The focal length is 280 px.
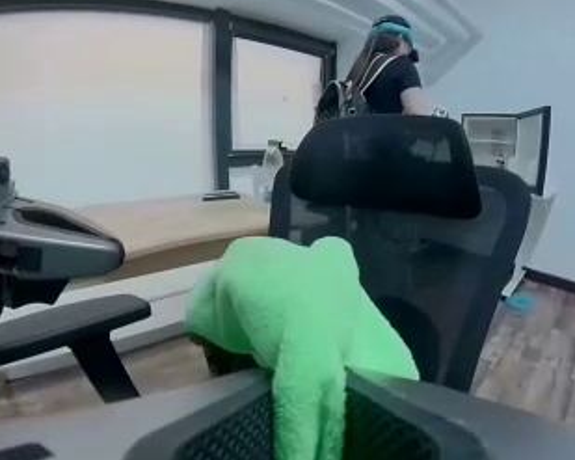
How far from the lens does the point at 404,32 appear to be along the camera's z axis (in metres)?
1.000

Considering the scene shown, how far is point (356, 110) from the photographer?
98.7 cm

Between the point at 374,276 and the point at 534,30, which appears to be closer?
the point at 374,276

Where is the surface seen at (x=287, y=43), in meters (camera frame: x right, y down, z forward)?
(-0.017, -1.229, 1.658)

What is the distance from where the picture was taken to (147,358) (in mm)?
1252

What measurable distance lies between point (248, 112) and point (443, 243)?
1.535 meters

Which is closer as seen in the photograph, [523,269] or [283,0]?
[283,0]

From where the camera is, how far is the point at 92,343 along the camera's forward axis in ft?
1.117

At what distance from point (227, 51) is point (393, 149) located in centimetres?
144.6

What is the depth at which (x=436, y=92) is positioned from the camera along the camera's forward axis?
85.58 inches

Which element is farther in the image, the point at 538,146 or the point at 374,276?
the point at 538,146

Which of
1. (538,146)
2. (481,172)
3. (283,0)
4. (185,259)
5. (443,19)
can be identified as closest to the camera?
(481,172)

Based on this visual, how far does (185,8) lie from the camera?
126.9 cm

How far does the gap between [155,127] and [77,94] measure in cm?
43.2

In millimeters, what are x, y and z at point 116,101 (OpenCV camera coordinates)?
(-875, -647, 1248)

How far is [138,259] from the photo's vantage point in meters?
0.568

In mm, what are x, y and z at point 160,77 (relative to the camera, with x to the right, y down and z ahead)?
(-685, -811, 1340)

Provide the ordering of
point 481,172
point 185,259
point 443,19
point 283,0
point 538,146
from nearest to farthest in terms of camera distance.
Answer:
1. point 481,172
2. point 185,259
3. point 538,146
4. point 283,0
5. point 443,19

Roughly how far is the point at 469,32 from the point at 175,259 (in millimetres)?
2598

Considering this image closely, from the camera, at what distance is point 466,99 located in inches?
77.84

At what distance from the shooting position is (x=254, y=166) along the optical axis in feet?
5.700

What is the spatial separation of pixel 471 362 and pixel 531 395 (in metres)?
1.054

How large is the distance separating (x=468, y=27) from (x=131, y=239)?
256.3 centimetres
